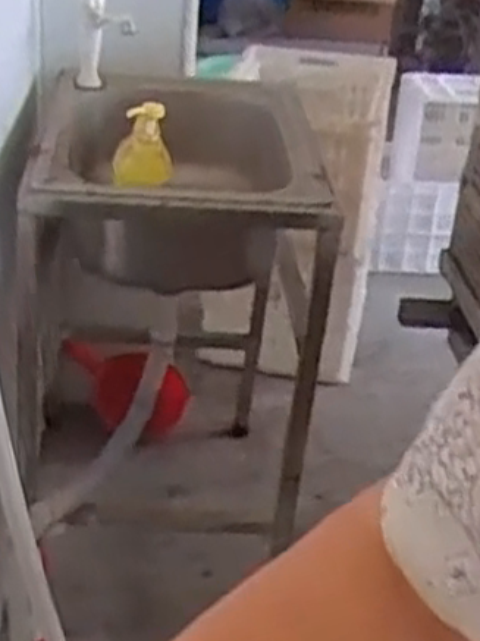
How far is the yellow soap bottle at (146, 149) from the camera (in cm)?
133.7
